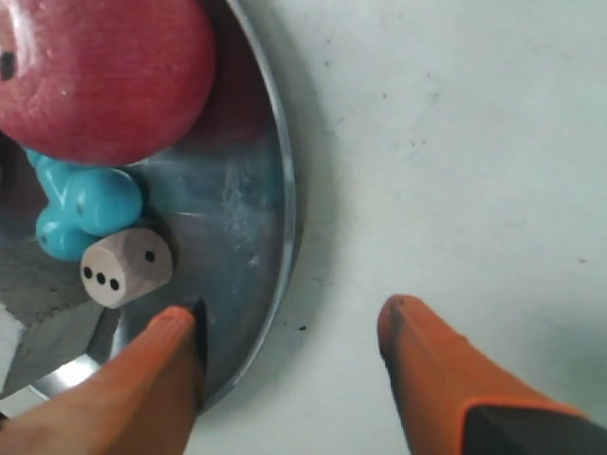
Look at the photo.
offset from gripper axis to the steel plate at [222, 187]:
Left by 0.032 m, then up by 0.012 m.
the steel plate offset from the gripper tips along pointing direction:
0.086 m.
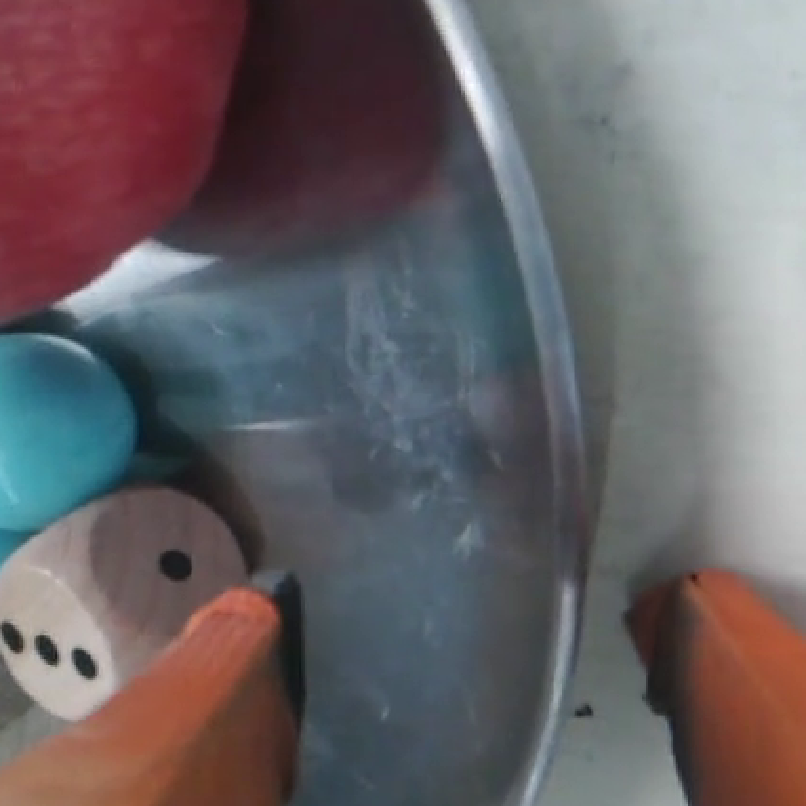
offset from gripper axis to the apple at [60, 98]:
Left by 0.040 m, then up by 0.067 m.
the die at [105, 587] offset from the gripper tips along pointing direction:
0.016 m.
